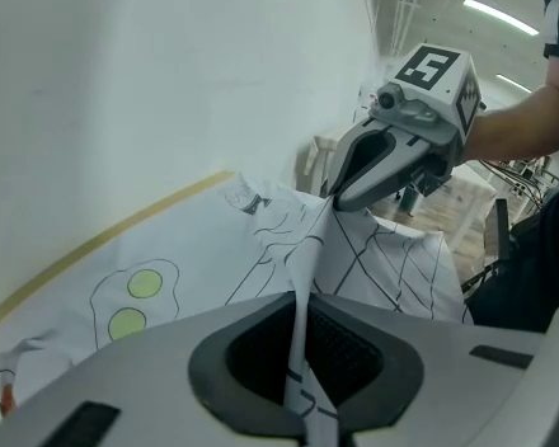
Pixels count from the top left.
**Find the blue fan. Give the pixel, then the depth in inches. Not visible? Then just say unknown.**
unknown

**When you look at this photo, can you tell me which of the two, the pale wall at (145, 62) or the surface at (444, 83), is positioned farther away from the camera that took it? Not visible? Then just say unknown.**
pale wall at (145, 62)

